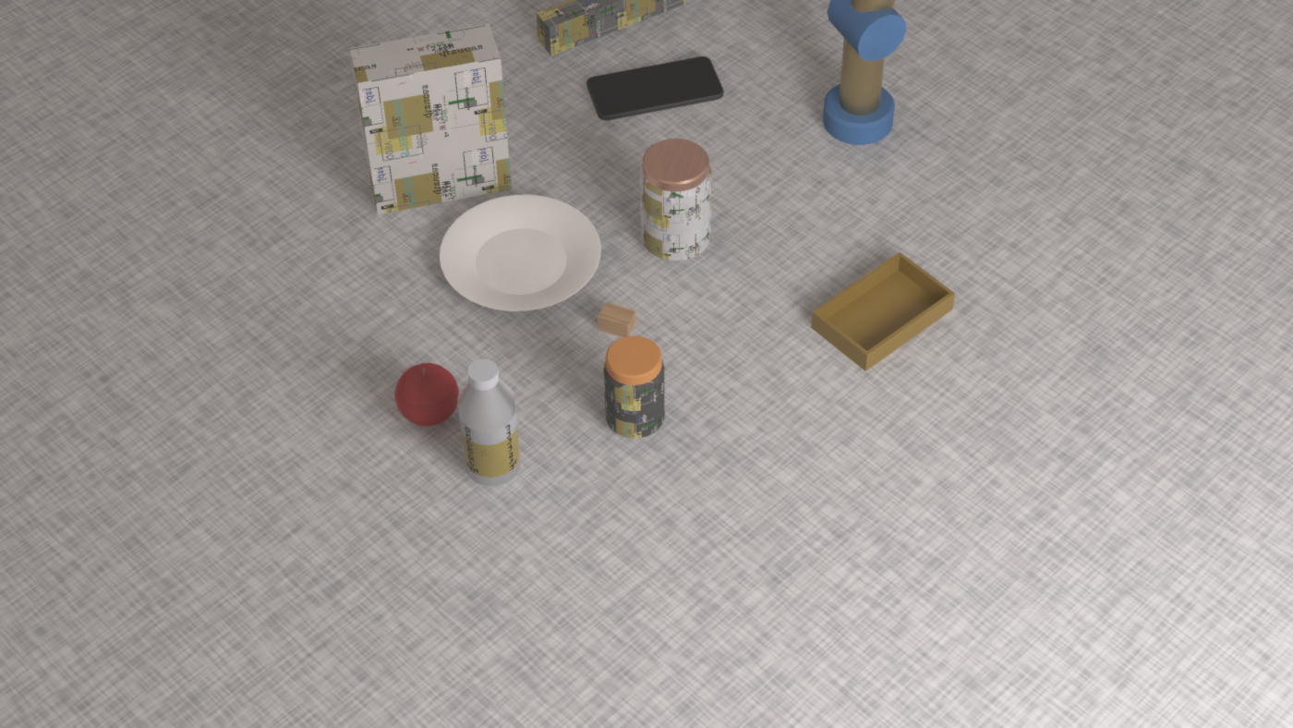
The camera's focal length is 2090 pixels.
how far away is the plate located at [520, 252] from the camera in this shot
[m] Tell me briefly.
The plate located at [520, 252] is at a depth of 2.38 m.
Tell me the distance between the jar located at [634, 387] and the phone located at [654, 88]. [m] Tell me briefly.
The distance from the jar located at [634, 387] to the phone located at [654, 88] is 0.55 m.
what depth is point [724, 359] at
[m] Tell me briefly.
Relative to the camera, point [724, 359] sits at a depth of 2.28 m.
